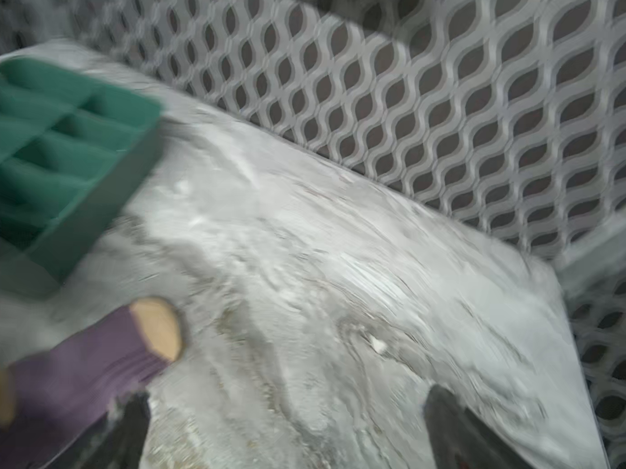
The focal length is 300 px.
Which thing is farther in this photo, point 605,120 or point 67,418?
point 605,120

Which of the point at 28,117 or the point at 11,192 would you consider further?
the point at 28,117

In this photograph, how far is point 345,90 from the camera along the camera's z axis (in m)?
0.559

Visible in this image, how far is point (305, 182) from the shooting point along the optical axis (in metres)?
0.542

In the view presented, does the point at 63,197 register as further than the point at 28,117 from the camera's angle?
No

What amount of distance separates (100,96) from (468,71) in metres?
0.566

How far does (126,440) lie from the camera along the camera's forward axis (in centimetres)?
7.7

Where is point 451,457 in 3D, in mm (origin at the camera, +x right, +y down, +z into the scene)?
(38, 58, 86)

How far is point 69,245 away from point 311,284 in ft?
0.940

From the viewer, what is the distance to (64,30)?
0.652m

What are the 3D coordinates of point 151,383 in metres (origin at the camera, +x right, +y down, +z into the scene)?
(-0.161, 0.139, 0.287)

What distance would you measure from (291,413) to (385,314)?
177 millimetres

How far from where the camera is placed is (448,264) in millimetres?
516

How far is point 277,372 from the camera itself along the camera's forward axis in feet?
1.088

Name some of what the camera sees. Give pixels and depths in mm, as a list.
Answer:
- green divided tray (26,151): 347 mm
- sock (72,383): 267 mm

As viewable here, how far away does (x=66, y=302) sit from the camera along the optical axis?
0.307 meters

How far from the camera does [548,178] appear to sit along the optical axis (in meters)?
0.549

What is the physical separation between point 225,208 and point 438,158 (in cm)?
39.8
